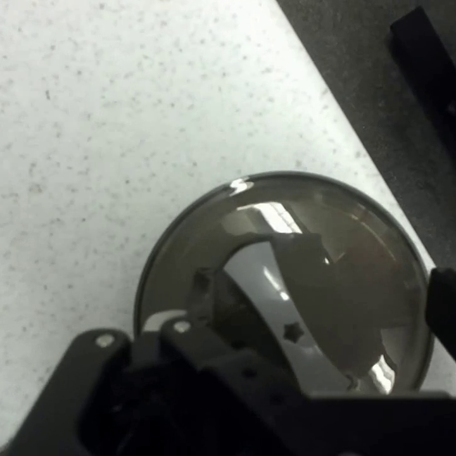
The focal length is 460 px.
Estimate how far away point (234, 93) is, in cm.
17.4
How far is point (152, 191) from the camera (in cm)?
17.8
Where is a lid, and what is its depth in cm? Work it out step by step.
Location: (285, 263)
Opposite edges: (165, 231), (424, 323)
Span in the image = √((424 - 165)² + (323 - 231)²) = 275 px
Physical span ≈ 10.0 cm
Depth = focal length × physical span / span in the image = 460 × 10.0 / 275 = 16.7 cm
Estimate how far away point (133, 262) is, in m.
0.18
